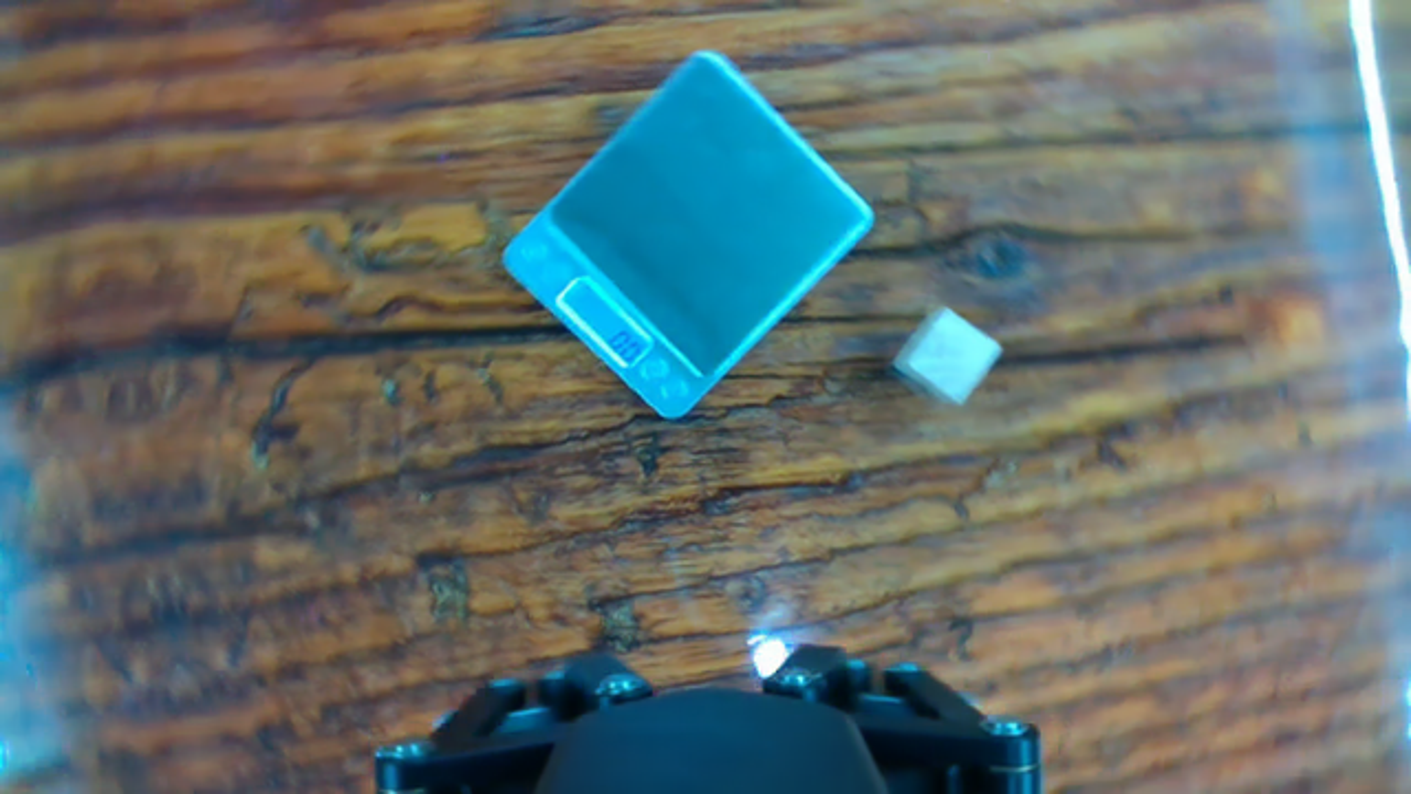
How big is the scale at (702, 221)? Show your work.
True size ≈ 12.8 cm
Edge pixels: (582, 341), (792, 130)
Size in the image = sqrt((792 - 582)^2 + (341 - 130)^2) = 298 px
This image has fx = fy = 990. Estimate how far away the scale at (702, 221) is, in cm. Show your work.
Distance from the camera = focal length * true size / size in the image = 990 * 12.8 / 298 = 42.5 cm
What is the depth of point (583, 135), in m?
0.437
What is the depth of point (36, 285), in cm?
43.6
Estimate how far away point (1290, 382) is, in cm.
44.3
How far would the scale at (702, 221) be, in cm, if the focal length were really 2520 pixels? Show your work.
Distance from the camera = focal length * true size / size in the image = 2520 * 12.8 / 298 = 108.2 cm
